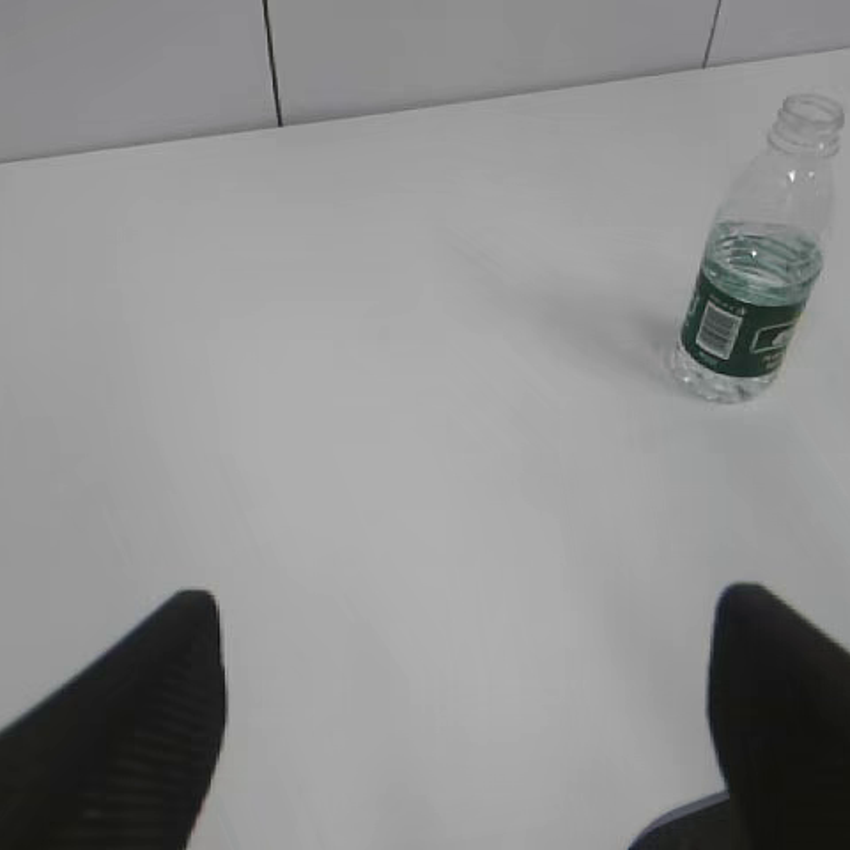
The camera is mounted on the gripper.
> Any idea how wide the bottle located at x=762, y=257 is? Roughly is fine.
Something like 6 cm.
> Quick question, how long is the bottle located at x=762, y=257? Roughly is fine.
I make the bottle located at x=762, y=257 about 17 cm.
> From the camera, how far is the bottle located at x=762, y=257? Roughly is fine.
The camera is 44 cm from the bottle located at x=762, y=257.
